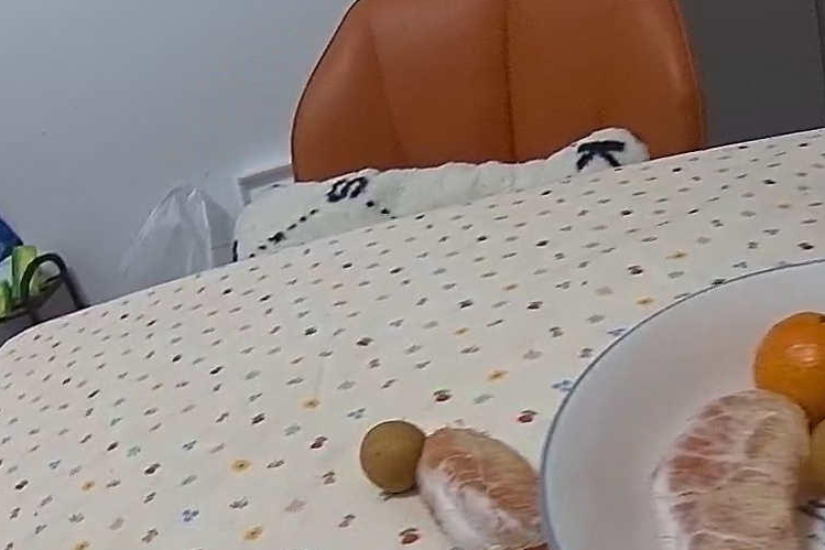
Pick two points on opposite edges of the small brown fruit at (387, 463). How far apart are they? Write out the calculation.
Real span ≈ 2.6 cm
Opposite edges: (382, 489), (397, 420)
Span in pixels = sqrt((397 - 382)^2 + (489 - 420)^2) = 71 px
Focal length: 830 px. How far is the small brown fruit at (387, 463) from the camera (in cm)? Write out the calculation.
Depth = focal length * real span / span in pixels = 830 * 2.6 / 71 = 30.4 cm
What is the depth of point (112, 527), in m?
0.324
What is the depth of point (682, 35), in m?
0.680
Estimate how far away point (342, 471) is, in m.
0.322
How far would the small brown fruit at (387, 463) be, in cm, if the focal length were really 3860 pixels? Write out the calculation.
Depth = focal length * real span / span in pixels = 3860 * 2.6 / 71 = 141.4 cm
